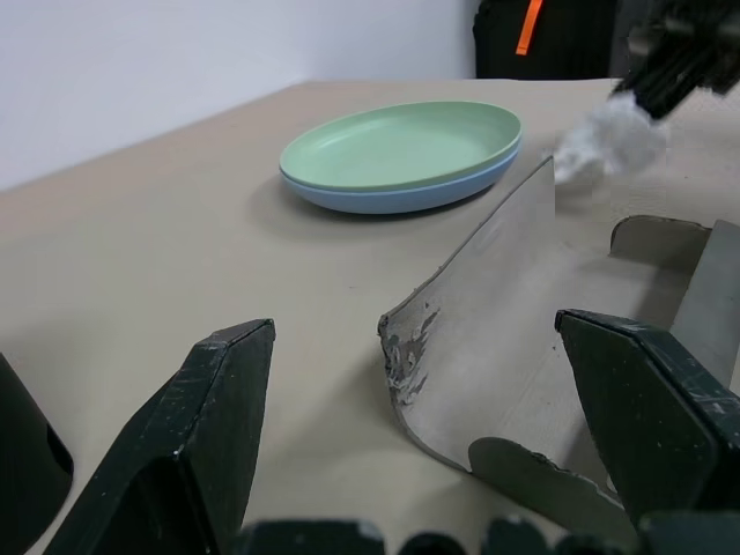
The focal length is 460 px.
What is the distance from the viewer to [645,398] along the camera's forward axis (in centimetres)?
7.1

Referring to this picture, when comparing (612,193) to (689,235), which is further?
(612,193)

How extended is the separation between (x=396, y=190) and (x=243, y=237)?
109 millimetres

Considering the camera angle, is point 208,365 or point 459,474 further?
point 459,474

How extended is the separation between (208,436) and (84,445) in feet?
0.49

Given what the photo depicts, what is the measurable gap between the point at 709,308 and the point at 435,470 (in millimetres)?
101

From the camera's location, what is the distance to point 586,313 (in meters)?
0.10

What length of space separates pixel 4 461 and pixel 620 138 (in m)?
0.31

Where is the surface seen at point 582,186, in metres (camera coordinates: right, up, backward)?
(0.123, 0.055, -0.264)

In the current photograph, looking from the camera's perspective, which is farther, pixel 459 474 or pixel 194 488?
pixel 459 474

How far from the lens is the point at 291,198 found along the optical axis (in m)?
0.35

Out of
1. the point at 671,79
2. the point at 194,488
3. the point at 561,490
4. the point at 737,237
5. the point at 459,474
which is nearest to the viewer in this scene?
the point at 194,488

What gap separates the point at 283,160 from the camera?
1.172ft

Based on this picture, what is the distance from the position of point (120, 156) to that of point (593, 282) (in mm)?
558

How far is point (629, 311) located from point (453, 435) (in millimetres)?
96

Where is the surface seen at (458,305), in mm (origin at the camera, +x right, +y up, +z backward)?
(31, -9, -162)

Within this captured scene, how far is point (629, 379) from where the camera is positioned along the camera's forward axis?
7.6 centimetres

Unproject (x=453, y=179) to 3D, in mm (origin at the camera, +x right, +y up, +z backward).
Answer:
(52, 63, -284)

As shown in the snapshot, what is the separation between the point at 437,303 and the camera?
0.15 metres

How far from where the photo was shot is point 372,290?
0.766 ft

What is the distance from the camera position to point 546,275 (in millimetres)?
209

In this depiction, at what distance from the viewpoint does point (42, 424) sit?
14.9 cm

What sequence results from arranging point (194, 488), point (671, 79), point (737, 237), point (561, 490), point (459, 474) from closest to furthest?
point (194, 488) → point (561, 490) → point (459, 474) → point (737, 237) → point (671, 79)
